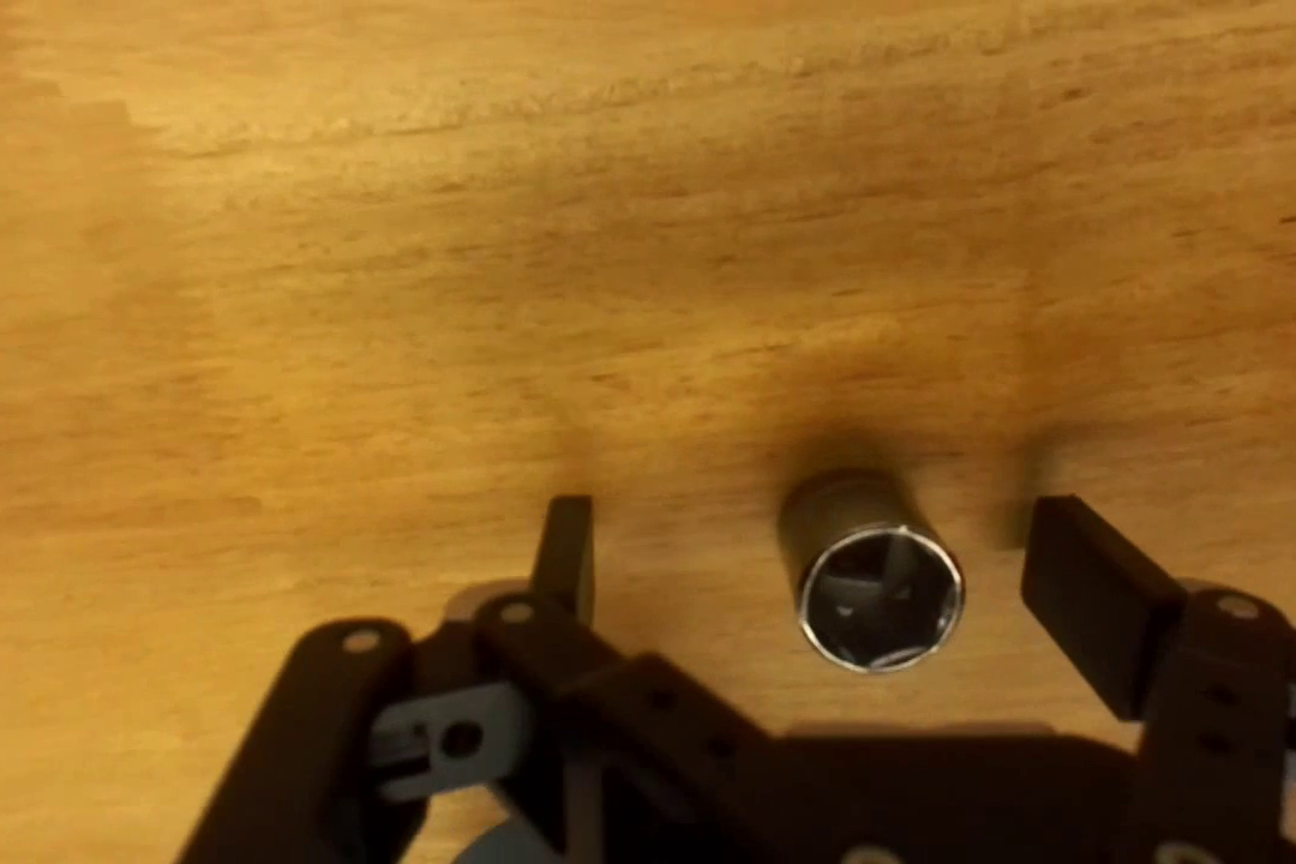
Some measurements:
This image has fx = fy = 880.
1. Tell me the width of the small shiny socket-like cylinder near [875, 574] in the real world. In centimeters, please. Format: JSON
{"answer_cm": 2.5}
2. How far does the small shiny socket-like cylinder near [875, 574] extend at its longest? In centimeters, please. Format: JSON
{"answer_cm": 3.8}
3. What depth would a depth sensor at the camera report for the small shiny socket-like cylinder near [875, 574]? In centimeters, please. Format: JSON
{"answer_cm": 14.3}
